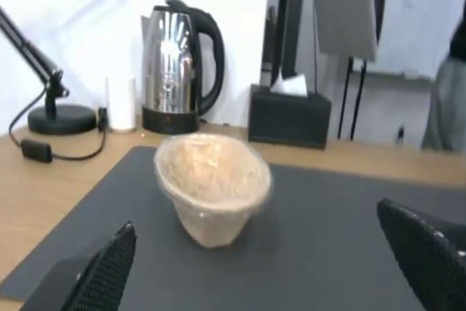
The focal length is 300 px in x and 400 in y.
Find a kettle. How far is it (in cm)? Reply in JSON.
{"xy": [175, 103], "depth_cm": 70.6}
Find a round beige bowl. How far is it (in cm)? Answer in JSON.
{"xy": [217, 180], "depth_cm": 44.8}
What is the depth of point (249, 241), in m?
0.378
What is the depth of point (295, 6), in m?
0.869
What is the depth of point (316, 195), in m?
0.510
